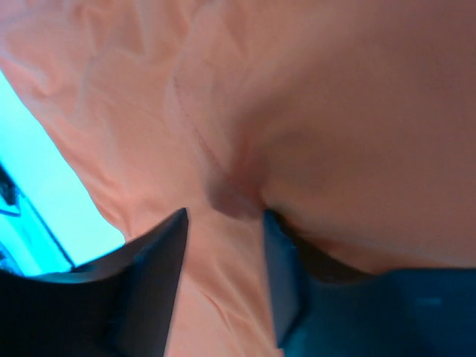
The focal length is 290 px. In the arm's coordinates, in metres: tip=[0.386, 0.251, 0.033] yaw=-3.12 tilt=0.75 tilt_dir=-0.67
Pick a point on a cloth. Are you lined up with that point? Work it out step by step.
Cloth: pixel (335, 111)
Spot straight below the gripper: (236, 207)
Error right in the image ≈ 0.046 m
Error up in the image ≈ 0.057 m
Image right, in the arm's axes = (cos(yaw), sin(yaw)) = (cos(-3.12), sin(-3.12)) = (-1.000, -0.022)
Image up, in the arm's axes = (-sin(yaw), cos(yaw)) = (0.022, -1.000)
Move = error right × image right + error up × image up = 0.046 × (-1.000, -0.022) + 0.057 × (0.022, -1.000) = (-0.045, -0.058) m
Target = tip + move = (0.386, 0.251) + (-0.045, -0.058) = (0.341, 0.193) m
Distance to move = √((-0.045)² + (-0.058)²) = 0.073 m
Lined up (within 0.02 m)? 0.073 ≥ 0.02, so no
